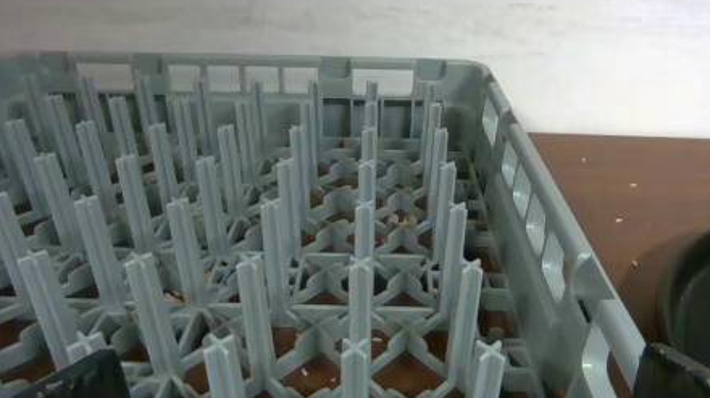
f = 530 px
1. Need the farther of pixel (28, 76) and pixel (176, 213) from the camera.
Probably pixel (28, 76).
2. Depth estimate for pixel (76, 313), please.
Somewhere near 33.7 centimetres.
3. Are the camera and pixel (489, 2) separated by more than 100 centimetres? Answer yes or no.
no
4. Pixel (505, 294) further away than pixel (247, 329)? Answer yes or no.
yes
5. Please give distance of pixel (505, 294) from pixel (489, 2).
Close to 34.2 centimetres.
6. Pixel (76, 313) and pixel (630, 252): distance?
I'd say 40.4 centimetres.
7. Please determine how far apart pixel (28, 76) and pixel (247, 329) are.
Looks like 42.0 centimetres.
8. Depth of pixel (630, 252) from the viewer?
It's about 41.1 centimetres away.
